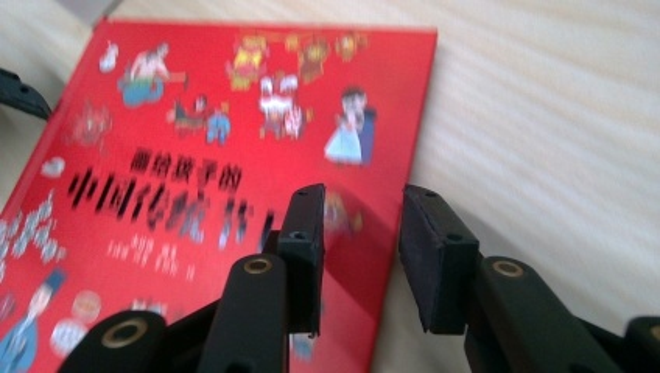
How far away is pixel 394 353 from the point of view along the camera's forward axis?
0.10 metres

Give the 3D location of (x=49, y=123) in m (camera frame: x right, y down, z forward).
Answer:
(-0.137, -0.031, 0.164)

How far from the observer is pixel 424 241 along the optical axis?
0.08m

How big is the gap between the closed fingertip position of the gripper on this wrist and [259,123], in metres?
0.05

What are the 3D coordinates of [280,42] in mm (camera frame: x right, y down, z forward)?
(-20, -60, 139)

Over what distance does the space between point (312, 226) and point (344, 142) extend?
4.5 centimetres

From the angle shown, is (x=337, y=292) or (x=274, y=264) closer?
(x=274, y=264)

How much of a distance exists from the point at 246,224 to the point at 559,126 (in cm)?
11.4

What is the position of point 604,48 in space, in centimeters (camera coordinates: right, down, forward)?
(10.1, -5.1, 12.3)

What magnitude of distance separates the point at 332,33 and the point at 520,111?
0.08 m

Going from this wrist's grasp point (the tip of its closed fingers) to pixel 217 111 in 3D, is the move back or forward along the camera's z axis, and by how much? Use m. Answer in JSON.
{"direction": "forward", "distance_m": 0.022}

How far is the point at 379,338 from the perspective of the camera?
10.0cm

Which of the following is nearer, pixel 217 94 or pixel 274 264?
pixel 274 264

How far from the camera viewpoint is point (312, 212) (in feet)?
0.27

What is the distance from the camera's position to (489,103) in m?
0.13

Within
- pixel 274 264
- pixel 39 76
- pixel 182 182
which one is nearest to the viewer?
pixel 274 264

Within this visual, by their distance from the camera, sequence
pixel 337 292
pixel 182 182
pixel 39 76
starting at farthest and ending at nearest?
pixel 39 76
pixel 182 182
pixel 337 292

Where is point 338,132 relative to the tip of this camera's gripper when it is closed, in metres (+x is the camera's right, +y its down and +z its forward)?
(-0.006, -0.027, 0.002)

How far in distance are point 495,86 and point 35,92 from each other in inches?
8.07

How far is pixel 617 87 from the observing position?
11.8 cm

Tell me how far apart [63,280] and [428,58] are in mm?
155

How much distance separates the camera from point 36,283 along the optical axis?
126 millimetres

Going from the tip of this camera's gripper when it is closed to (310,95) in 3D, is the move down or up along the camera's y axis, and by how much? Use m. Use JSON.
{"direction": "up", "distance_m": 0.042}

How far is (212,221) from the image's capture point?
115 millimetres

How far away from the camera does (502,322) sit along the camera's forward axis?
0.179ft

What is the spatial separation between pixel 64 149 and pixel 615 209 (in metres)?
0.22

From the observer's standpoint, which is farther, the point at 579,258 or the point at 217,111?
the point at 217,111
